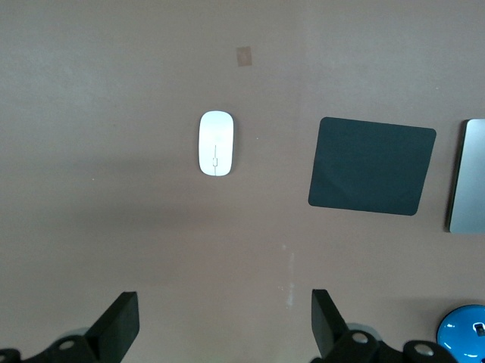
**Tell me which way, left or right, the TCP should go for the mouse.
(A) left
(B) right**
A

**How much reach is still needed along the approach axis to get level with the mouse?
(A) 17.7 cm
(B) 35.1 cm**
B

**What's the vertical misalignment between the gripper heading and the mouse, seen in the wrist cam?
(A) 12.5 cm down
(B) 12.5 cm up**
B

